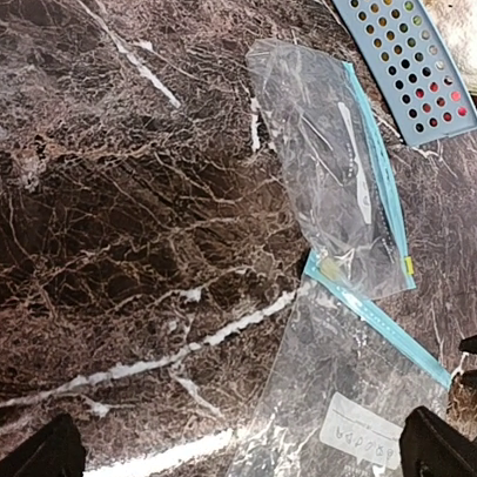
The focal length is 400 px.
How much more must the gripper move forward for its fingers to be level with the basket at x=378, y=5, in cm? 30.5
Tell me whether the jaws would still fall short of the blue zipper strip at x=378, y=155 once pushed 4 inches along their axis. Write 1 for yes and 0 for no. 1
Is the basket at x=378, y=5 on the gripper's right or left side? right
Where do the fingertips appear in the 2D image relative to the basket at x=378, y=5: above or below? below
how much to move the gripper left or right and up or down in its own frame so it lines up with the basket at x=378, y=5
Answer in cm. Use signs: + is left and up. [-12.7, 14.2]
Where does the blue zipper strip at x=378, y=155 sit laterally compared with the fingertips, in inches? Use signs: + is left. -4.5
